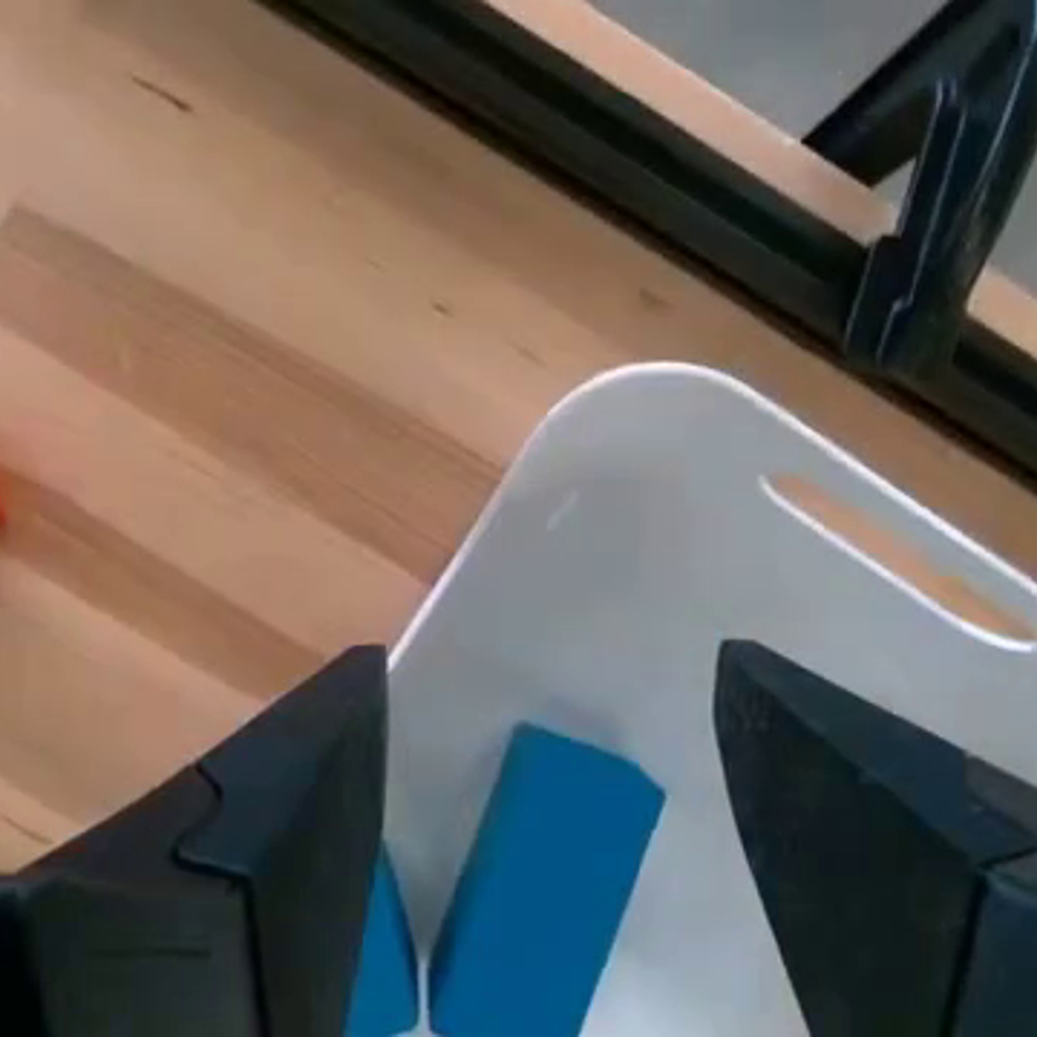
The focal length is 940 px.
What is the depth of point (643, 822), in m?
0.20
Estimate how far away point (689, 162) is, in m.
0.22
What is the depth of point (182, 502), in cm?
22.0
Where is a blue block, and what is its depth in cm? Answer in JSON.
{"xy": [574, 805], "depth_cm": 19.7}
